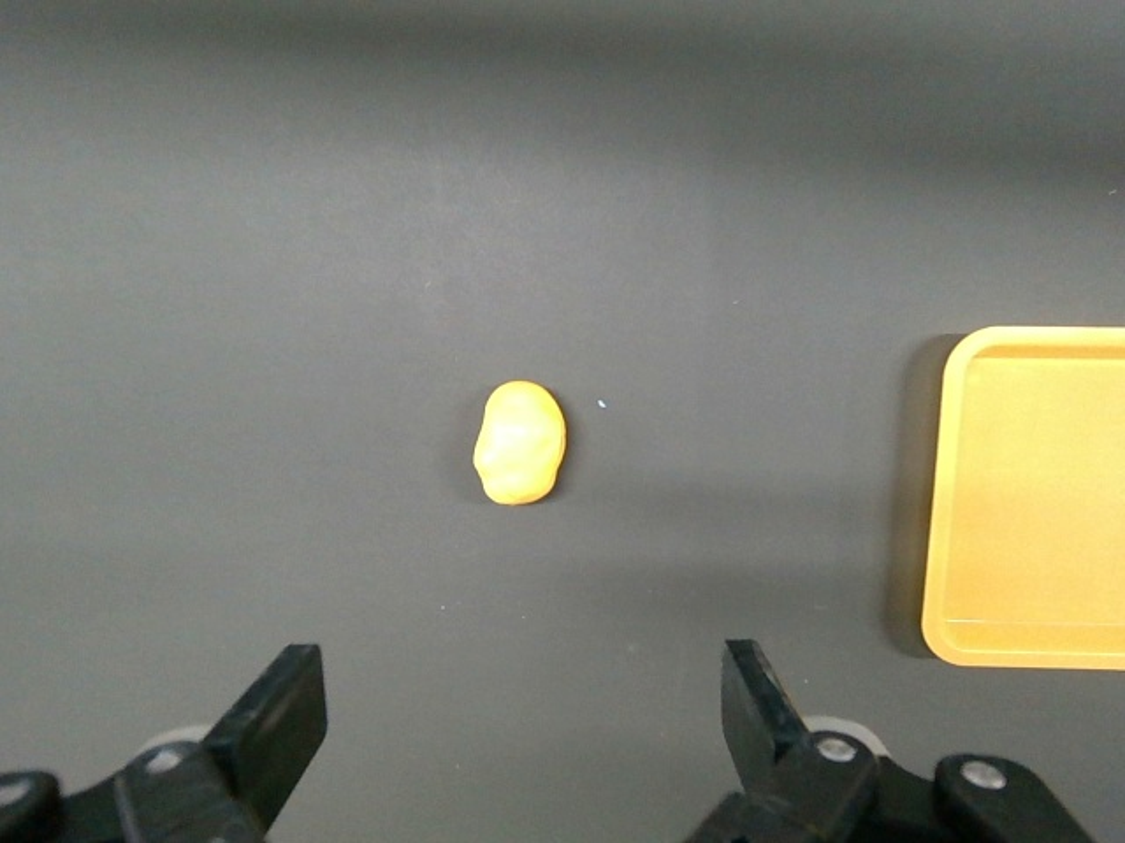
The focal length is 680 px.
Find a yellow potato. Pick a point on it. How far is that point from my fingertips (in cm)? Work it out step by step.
Where the fingertips would meet: pixel (525, 686), depth ≈ 16.4 cm
Yellow potato: pixel (521, 443), depth ≈ 49.7 cm
Ahead = object depth - fingertip depth = 49.7 - 16.4 = 33.3 cm
Right of the fingertips ≈ -2.4 cm
Down from the fingertips ≈ -5.2 cm
Total distance = sqrt(ahead^2 + right^2 + down^2) = sqrt(33.3^2 + (-2.4)^2 + (-5.2)^2) = 33.8 cm
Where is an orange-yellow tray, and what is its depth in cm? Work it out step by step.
Location: (1025, 569)
Edges: (1023, 327), (1023, 664)
Size in the image = 664 - 327 = 337 px
Physical size ≈ 26.2 cm
Depth = focal length * physical size / size in the image = 680 * 26.2 / 337 = 52.9 cm
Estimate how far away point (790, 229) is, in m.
0.513
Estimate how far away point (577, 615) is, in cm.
56.4
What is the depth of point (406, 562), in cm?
56.3
